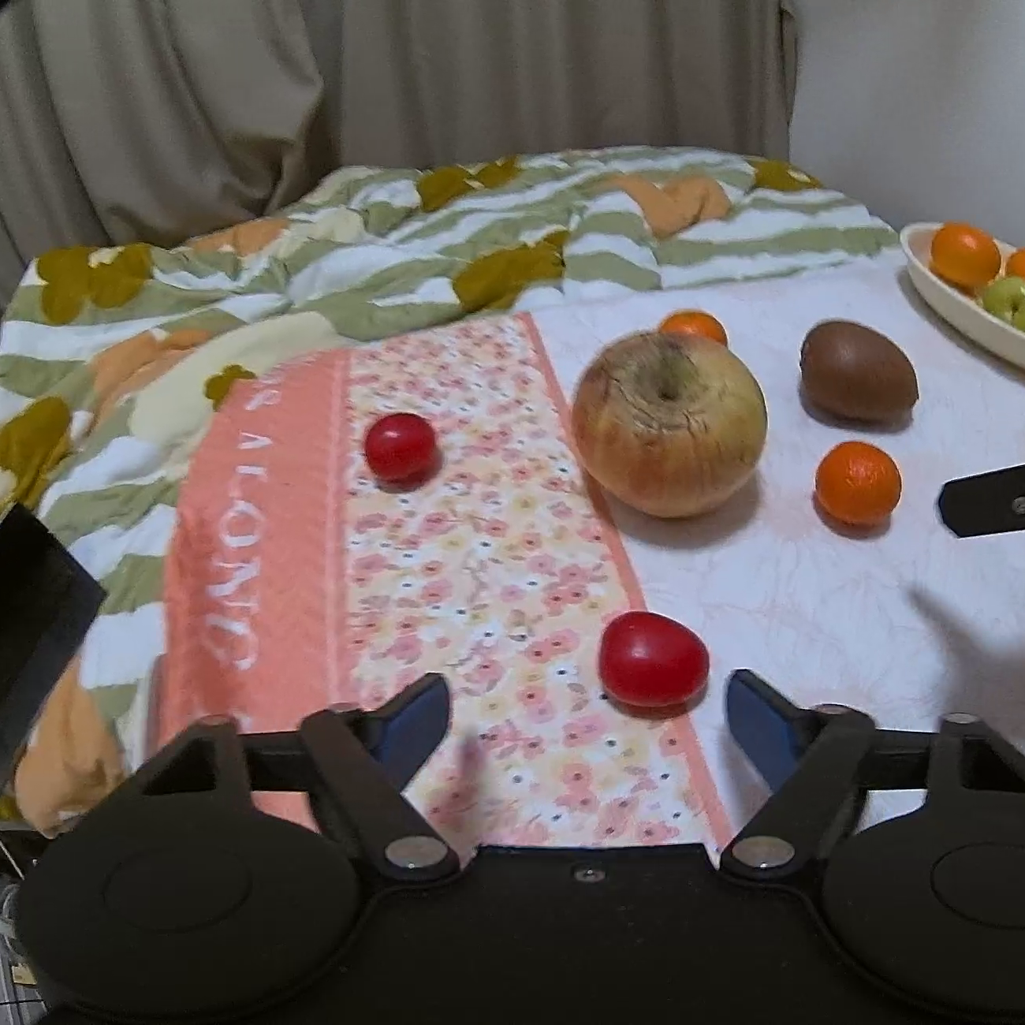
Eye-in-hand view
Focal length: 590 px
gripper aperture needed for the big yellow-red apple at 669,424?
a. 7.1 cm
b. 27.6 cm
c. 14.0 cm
a

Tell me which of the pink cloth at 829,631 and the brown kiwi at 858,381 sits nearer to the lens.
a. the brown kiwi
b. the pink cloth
b

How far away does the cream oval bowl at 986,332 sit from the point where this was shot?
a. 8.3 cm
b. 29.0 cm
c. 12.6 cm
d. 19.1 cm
b

